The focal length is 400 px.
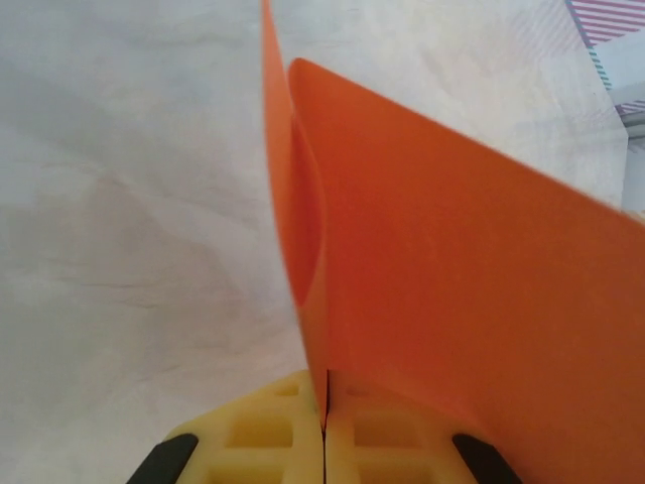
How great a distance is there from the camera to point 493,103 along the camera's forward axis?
0.275 meters

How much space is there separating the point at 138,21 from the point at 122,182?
51 mm

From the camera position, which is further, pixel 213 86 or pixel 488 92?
pixel 488 92

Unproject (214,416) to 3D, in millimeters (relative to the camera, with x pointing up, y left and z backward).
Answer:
(-30, 18, -69)

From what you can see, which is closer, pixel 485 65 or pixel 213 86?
pixel 213 86

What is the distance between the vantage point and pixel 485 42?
0.868 feet

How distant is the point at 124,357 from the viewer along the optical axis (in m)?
0.123

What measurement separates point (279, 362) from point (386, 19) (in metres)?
0.175

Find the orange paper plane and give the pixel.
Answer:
(454, 304)

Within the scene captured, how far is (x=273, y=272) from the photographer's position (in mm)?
158

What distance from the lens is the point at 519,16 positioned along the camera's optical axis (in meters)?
0.298

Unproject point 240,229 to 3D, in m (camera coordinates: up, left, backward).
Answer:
(0.005, 0.029, -0.149)

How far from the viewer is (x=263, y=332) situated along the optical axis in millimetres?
156

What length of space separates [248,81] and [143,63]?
0.126ft

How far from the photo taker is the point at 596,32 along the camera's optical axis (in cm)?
41.1

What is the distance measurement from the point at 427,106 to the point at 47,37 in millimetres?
181

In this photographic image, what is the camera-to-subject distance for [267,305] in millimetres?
157

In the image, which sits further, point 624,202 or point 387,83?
point 624,202
